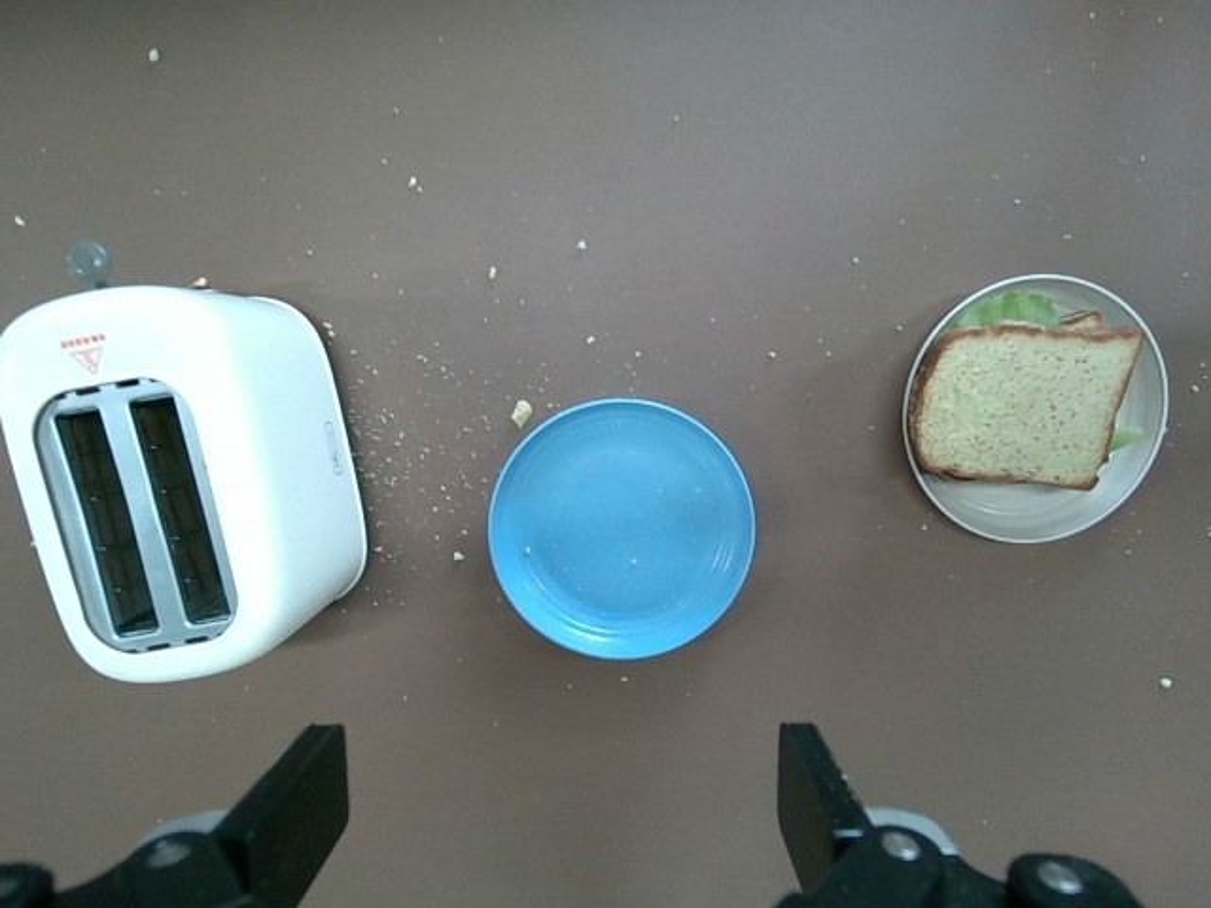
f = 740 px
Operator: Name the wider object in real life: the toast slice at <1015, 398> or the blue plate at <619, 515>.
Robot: blue plate
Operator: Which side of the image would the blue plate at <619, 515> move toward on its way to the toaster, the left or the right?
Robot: left
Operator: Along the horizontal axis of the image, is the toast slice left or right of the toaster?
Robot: right
